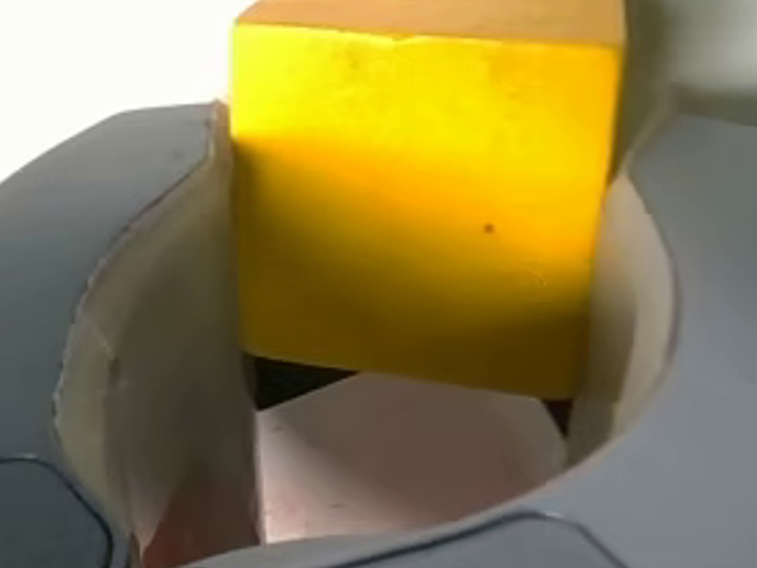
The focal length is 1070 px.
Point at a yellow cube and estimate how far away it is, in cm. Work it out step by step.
Pixel: (423, 105)
Edges: (235, 144), (603, 185)
Size in the image = √((603 - 235)² + (185 - 144)²) = 370 px
Physical size ≈ 3.8 cm
Depth = focal length × physical size / size in the image = 1070 × 3.8 / 370 = 11.0 cm
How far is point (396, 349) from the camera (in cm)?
11.8
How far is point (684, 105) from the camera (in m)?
0.141
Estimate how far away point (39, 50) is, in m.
0.166
